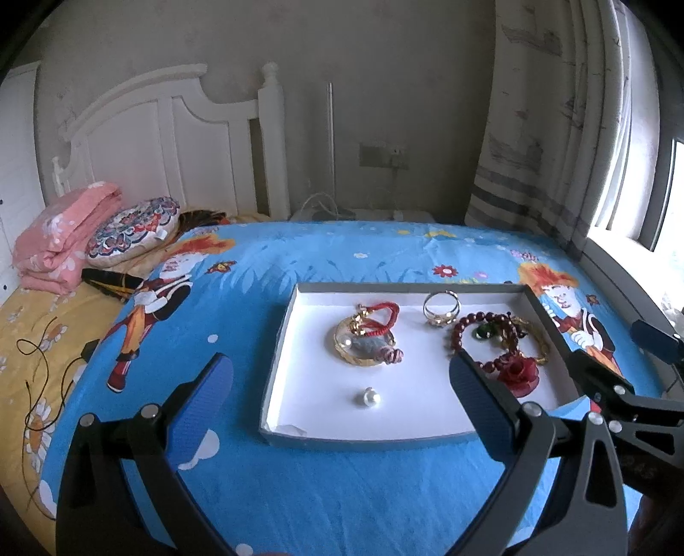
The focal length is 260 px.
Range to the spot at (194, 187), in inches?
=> 35.1 inches
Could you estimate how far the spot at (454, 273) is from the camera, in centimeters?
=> 36.0 centimeters
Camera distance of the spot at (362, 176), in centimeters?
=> 90.0 centimeters
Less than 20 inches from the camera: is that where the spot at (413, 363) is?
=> yes
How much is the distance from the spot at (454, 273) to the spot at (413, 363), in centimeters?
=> 18.2 centimeters
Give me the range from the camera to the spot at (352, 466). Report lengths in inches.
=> 6.3 inches
